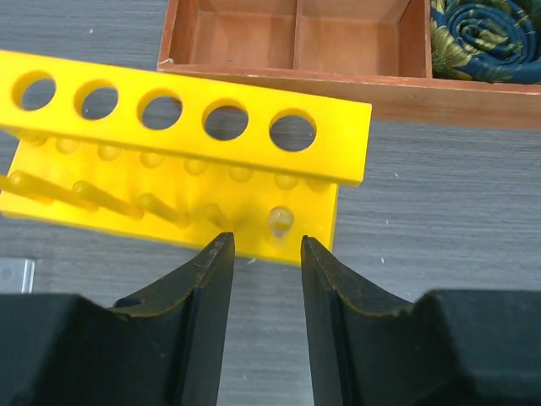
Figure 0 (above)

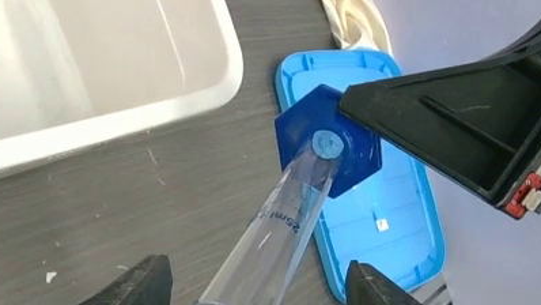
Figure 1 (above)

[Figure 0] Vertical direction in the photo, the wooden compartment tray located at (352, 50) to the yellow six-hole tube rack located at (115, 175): down.
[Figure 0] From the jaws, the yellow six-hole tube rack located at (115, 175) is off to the left as seen in the photo.
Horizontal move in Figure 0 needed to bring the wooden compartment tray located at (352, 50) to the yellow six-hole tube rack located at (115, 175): left.
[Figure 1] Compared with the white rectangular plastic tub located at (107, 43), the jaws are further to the right in the image.
